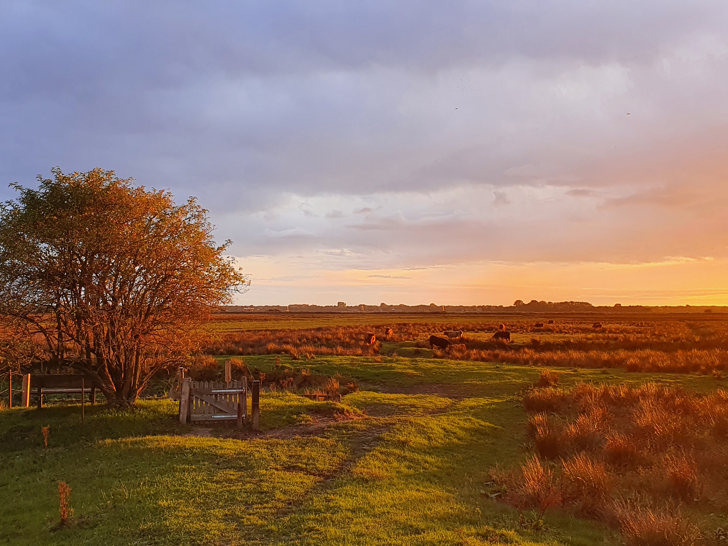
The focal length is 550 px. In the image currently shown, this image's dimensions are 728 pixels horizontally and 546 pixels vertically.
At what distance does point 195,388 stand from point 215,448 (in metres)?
4.68

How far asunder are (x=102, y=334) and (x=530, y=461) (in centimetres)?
1257

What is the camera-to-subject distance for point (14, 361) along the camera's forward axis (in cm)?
1550

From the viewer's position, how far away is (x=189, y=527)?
28.0 feet

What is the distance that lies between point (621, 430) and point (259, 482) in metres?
11.3

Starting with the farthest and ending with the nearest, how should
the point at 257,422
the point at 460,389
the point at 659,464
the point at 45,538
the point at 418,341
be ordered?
the point at 418,341 → the point at 460,389 → the point at 257,422 → the point at 659,464 → the point at 45,538

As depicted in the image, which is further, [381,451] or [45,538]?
[381,451]

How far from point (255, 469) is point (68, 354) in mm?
8856

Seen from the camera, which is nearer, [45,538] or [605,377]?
[45,538]

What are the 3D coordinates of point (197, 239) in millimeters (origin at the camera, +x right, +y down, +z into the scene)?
(-5509, -1080, 17440)

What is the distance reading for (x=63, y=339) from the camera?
16.4 metres

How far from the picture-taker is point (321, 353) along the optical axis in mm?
40404

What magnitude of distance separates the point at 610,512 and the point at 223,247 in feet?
43.9

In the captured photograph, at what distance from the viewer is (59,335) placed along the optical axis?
635 inches

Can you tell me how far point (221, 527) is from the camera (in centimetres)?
860

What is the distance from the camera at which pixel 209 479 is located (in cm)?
1113

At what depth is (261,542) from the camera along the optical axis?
26.4 ft

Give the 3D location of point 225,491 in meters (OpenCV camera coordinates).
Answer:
(-2.73, 4.26, 10.41)

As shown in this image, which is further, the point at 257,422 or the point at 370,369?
the point at 370,369

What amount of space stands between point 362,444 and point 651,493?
256 inches

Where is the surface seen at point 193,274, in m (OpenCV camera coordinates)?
(-5.47, 0.07, 16.94)

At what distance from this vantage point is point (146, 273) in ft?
54.2

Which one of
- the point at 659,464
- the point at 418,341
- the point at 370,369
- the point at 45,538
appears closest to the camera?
the point at 45,538
